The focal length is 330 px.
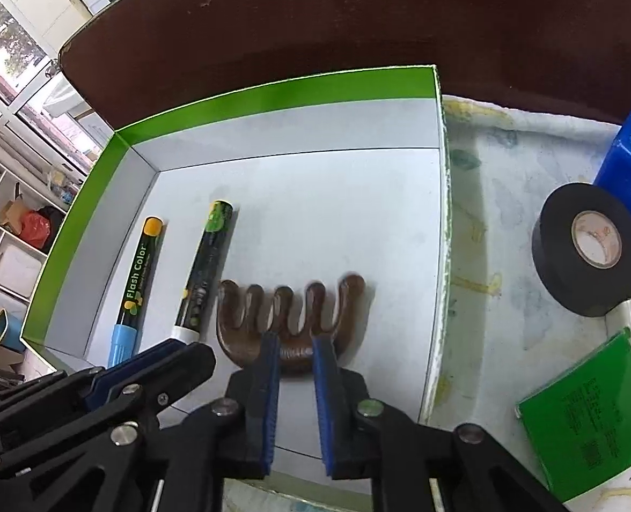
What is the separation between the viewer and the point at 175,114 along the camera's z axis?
22.4 cm

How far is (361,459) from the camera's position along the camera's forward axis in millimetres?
65

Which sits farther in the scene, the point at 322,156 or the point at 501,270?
the point at 322,156

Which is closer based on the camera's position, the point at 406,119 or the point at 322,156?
the point at 406,119

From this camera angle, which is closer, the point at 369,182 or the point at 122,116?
the point at 369,182

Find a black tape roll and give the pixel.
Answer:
(591, 247)

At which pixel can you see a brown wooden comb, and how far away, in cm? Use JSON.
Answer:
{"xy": [289, 323], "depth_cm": 18.3}

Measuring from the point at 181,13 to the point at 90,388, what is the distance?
0.773 ft

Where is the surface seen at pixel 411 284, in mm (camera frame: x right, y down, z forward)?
(52, 15, 172)

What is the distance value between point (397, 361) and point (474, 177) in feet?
0.403

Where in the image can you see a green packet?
(591,425)

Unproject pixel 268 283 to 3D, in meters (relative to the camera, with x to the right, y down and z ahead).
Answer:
(-0.029, 0.017, 0.200)

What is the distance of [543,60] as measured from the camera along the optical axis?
135 millimetres

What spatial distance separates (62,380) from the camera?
4.33 inches

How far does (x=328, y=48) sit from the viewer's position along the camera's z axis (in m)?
0.182

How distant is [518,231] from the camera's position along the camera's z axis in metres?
0.165

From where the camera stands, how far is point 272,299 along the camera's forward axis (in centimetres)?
19.3

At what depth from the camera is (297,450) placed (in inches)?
5.87

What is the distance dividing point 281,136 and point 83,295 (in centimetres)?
21.2

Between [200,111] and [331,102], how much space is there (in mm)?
100
